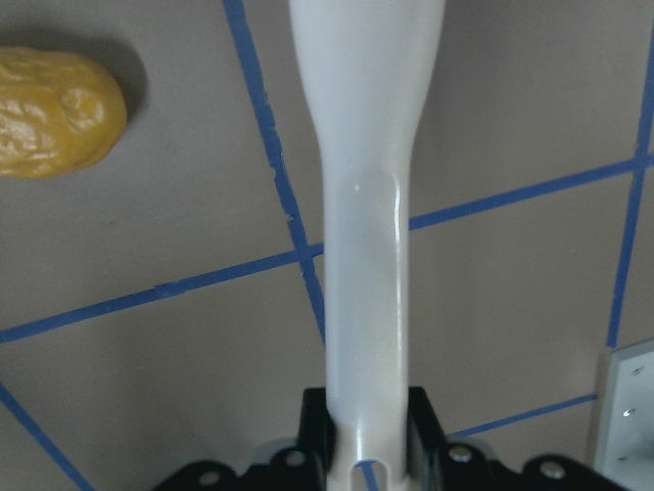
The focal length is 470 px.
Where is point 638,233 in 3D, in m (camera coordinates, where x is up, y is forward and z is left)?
(0.007, 0.364, -0.236)

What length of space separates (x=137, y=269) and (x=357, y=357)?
0.693 ft

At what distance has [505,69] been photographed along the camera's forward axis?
0.28 meters

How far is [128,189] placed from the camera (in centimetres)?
28.0

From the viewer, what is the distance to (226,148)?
0.910ft

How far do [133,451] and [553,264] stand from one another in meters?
0.37

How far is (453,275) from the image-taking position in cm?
35.3

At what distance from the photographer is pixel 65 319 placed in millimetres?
317

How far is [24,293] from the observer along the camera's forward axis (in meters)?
0.30

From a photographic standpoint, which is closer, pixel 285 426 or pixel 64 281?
pixel 64 281

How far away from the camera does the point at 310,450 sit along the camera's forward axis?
116mm

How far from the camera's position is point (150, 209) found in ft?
0.95

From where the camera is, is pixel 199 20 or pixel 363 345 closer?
pixel 363 345

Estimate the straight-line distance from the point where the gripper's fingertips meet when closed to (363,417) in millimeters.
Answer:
14

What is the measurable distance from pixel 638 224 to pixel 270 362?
0.30m

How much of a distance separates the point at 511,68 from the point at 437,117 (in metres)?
0.05

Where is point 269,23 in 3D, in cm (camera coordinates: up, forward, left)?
(11.5, 24.7, 3.3)

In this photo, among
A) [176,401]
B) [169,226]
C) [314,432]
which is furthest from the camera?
[176,401]

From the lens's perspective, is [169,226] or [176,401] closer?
[169,226]

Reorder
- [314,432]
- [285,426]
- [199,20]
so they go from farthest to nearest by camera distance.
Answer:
1. [285,426]
2. [199,20]
3. [314,432]

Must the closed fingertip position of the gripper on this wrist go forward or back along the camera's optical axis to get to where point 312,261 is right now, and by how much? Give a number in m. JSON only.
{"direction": "forward", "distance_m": 0.168}

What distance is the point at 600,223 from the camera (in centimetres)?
35.4

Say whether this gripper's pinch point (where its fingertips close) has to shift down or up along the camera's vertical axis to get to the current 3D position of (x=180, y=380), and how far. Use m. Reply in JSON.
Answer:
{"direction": "down", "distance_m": 0.045}

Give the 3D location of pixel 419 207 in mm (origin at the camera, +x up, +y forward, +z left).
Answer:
(24, 320, -58)

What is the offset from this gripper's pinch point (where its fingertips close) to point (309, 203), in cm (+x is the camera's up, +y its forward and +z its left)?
(8.5, 14.5, 2.6)

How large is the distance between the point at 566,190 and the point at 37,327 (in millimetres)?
377

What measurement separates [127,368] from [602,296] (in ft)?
1.25
